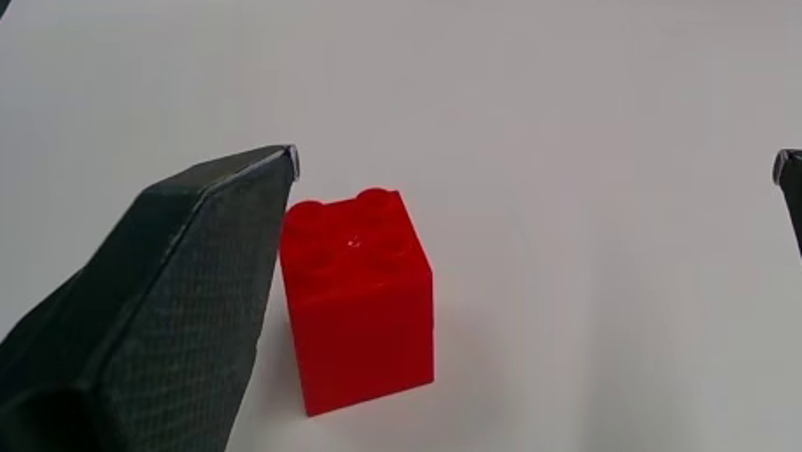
What does the red cube measure lengthwise in mm? Answer in JSON. Answer: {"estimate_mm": 48}
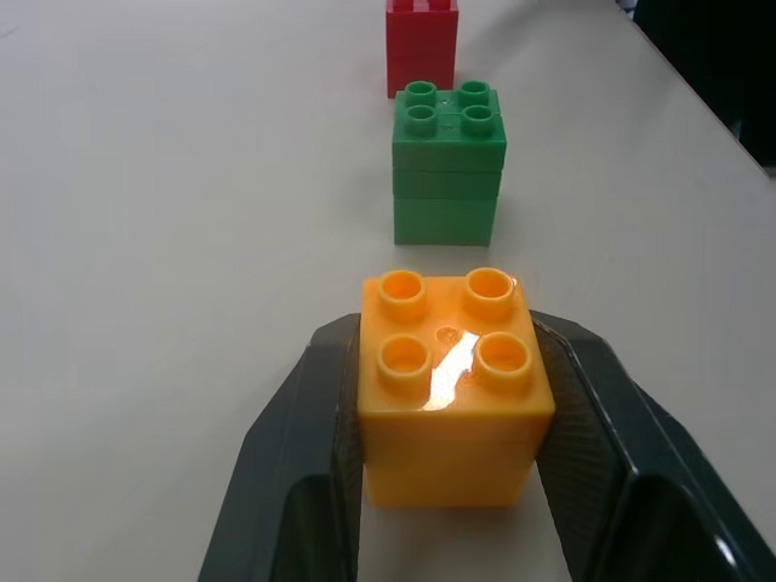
What does the yellow-orange cube seen at 450,383 measure lengthwise in mm? Answer in JSON. Answer: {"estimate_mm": 43}
